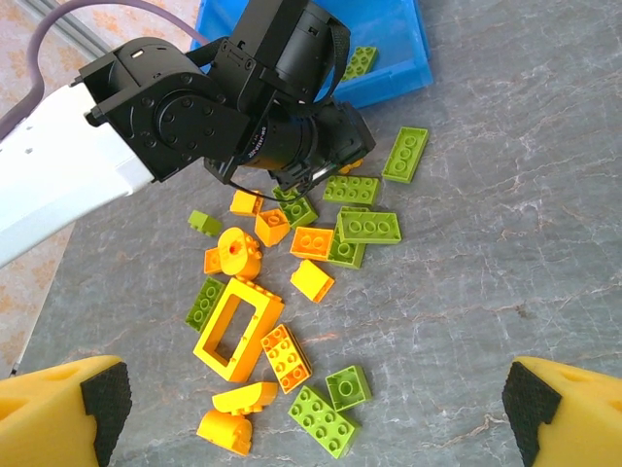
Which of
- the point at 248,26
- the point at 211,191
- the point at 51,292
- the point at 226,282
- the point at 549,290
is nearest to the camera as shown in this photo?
the point at 248,26

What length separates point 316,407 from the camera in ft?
1.177

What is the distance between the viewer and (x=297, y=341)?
0.411m

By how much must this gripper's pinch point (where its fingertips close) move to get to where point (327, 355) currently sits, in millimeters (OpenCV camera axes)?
(12, 94, 298)

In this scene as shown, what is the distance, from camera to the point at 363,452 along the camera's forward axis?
342 millimetres

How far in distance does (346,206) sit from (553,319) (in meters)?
0.221

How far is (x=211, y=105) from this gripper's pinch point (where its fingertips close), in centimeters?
18.5

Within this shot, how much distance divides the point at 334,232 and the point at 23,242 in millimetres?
274

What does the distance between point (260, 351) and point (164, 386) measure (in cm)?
15.2

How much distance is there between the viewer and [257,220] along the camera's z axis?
0.470 m

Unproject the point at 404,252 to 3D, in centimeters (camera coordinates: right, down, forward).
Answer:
(9.3, 2.3, 39.4)

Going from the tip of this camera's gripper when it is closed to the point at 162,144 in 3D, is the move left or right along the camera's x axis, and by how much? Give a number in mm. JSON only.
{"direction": "left", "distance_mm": 92}

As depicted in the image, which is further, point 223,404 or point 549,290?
point 223,404

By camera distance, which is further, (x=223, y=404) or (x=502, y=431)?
(x=223, y=404)

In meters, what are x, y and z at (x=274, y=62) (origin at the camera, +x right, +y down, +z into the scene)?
(-0.027, -0.114, 0.257)

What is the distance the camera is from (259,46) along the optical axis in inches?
9.62

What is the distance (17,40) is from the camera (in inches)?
27.68

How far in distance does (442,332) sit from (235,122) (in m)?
0.257

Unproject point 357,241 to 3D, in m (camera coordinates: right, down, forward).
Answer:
(0.043, 0.012, 0.389)

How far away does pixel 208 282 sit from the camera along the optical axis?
47.4cm

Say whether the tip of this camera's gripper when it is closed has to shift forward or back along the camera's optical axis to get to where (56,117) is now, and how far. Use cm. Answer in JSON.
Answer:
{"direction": "forward", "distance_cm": 11.6}

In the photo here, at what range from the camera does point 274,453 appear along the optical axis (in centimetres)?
37.9

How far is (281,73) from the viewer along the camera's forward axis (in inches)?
10.30

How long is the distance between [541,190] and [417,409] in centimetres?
23.2

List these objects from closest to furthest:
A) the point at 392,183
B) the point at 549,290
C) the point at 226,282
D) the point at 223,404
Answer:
the point at 549,290, the point at 223,404, the point at 392,183, the point at 226,282

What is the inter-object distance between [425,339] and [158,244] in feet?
1.365

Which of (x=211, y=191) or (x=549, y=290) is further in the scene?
(x=211, y=191)
